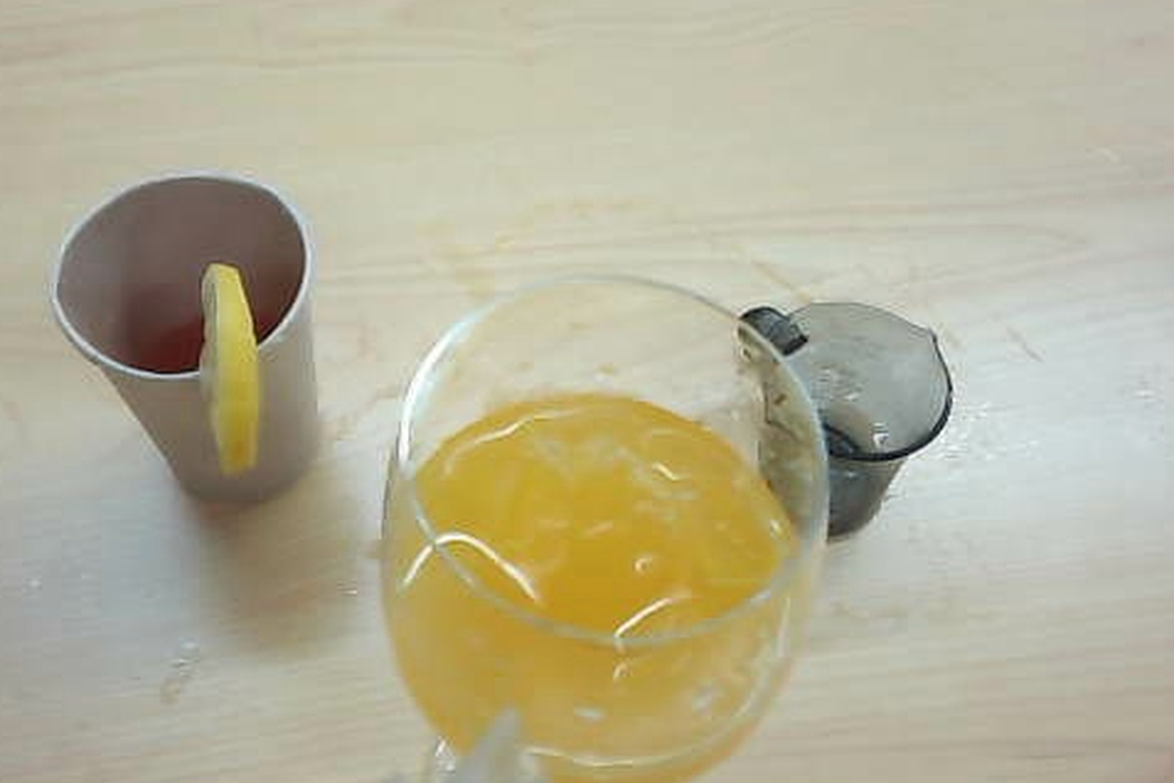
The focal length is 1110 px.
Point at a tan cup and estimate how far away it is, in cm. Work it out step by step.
Location: (131, 264)
Edges: (178, 176), (191, 491)
Span in the image = √((191 − 178)² + (491 − 176)²) = 315 px
Real span ≈ 10.2 cm
Depth = focal length × real span / span in the image = 1110 × 10.2 / 315 = 35.9 cm
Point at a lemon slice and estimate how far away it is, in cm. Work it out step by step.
Location: (230, 363)
Edges: (219, 264), (238, 472)
Span in the image = √((238 − 219)² + (472 − 264)²) = 209 px
Real span ≈ 5.4 cm
Depth = focal length × real span / span in the image = 1110 × 5.4 / 209 = 28.7 cm
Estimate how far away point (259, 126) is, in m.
0.479
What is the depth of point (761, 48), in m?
0.514
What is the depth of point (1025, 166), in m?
0.477
